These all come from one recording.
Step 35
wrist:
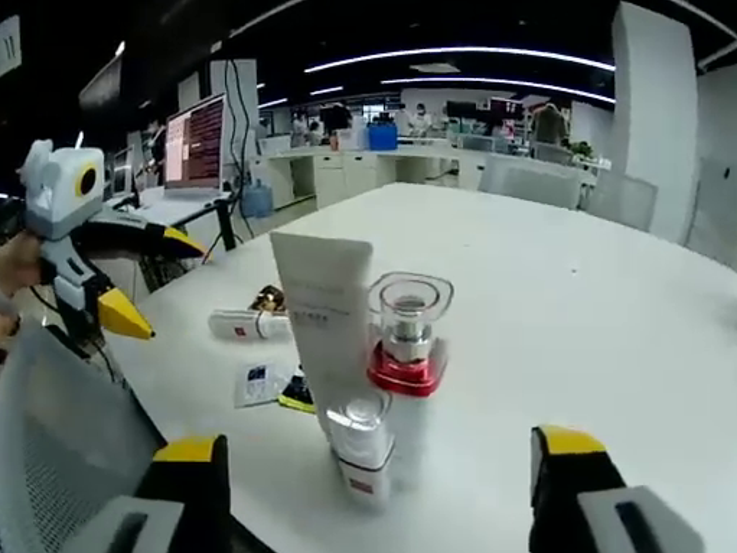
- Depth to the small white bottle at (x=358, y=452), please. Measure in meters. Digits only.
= 0.131
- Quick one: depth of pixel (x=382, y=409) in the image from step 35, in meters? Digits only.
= 0.132
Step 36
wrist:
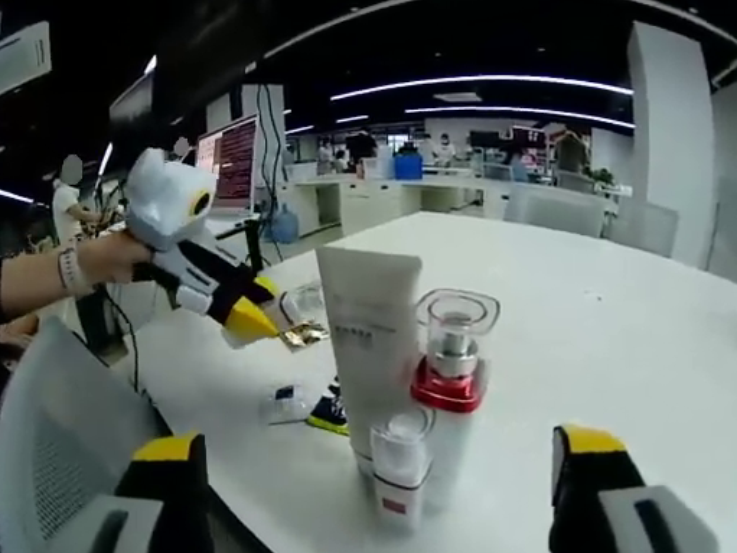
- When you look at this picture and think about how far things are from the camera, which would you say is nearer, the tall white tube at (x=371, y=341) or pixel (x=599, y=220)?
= tall white tube at (x=371, y=341)
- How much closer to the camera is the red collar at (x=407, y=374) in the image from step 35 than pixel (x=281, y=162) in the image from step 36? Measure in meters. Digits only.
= 3.679
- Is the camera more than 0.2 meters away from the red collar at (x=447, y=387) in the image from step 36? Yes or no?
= No
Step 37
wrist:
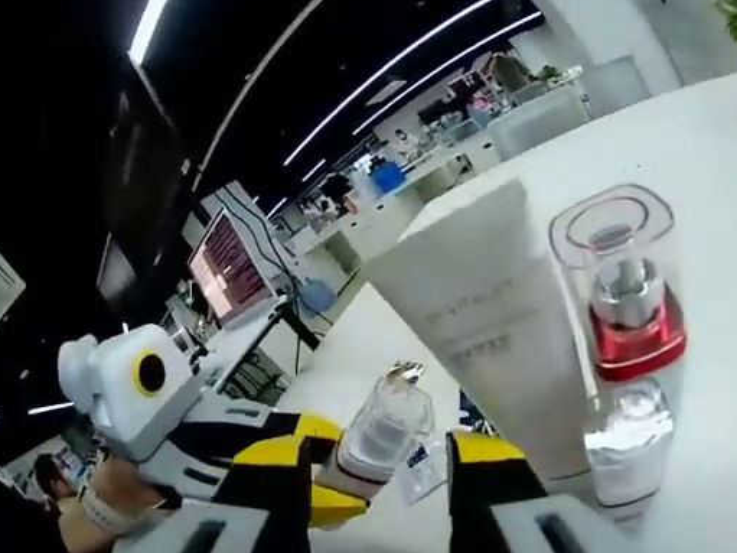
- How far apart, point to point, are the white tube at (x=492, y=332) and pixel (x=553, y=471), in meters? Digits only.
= 0.096
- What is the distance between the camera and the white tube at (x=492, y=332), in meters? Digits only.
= 0.090
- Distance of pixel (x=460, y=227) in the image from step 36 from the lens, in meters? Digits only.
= 0.970
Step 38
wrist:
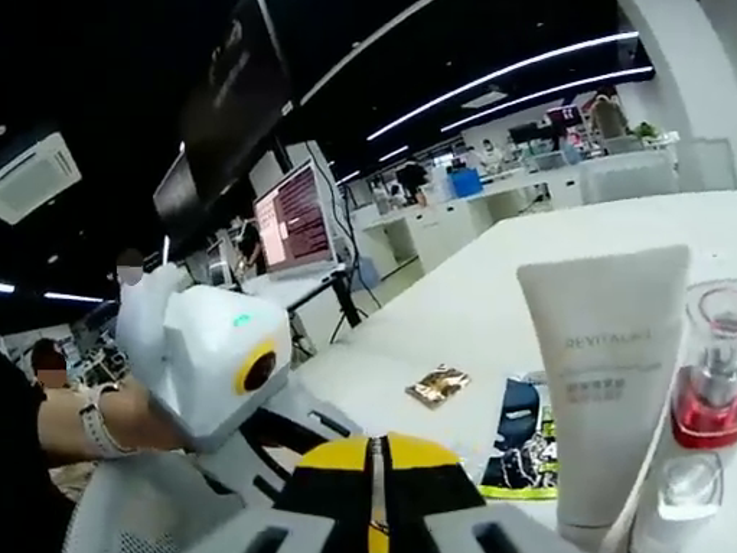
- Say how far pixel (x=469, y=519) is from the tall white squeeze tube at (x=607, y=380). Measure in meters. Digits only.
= 0.067
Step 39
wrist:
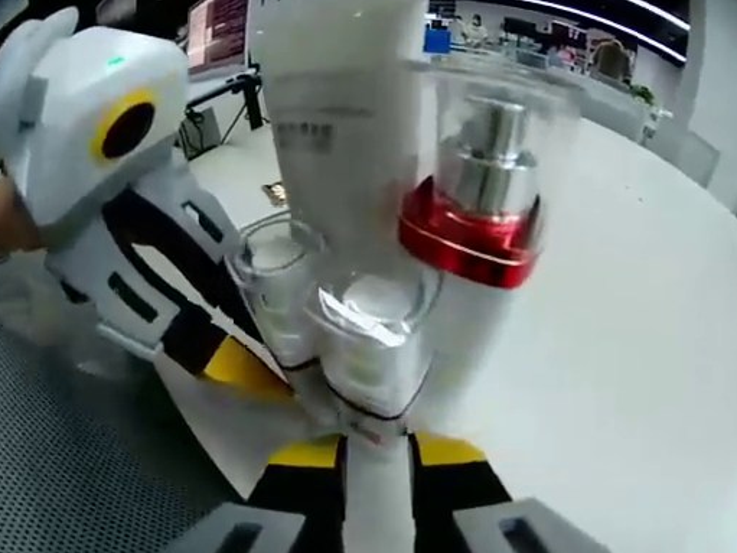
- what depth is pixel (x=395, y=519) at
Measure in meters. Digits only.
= 0.117
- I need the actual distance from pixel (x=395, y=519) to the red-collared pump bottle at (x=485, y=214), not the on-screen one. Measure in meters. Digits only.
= 0.146
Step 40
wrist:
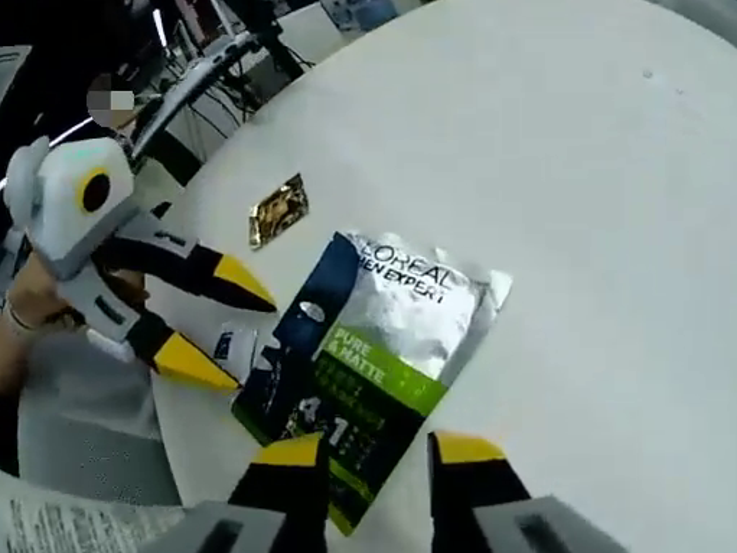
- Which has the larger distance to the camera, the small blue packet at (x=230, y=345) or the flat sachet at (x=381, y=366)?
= small blue packet
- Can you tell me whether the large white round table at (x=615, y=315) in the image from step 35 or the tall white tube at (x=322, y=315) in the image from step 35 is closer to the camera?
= tall white tube
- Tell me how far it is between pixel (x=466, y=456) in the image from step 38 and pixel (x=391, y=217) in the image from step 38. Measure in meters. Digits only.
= 3.264
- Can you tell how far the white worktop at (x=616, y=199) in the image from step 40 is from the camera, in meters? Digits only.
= 0.127
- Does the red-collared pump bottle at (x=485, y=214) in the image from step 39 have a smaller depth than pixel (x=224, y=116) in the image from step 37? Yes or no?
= Yes
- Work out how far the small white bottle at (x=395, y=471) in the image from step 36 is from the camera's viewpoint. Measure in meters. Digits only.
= 0.125
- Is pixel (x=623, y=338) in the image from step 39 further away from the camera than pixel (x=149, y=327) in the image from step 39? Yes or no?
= Yes
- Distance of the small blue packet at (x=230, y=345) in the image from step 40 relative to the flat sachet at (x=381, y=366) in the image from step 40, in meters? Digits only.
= 0.127
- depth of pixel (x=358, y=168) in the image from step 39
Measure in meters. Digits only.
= 0.083
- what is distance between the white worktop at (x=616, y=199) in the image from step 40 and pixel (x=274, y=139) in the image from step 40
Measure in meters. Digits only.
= 0.357
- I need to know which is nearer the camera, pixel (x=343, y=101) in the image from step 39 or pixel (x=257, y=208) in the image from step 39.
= pixel (x=343, y=101) in the image from step 39
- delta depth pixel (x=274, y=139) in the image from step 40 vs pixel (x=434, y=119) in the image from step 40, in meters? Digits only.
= 0.118
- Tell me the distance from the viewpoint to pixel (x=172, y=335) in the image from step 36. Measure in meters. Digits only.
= 0.440
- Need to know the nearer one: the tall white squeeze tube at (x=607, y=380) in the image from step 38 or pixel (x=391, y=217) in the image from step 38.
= tall white squeeze tube at (x=607, y=380) in the image from step 38
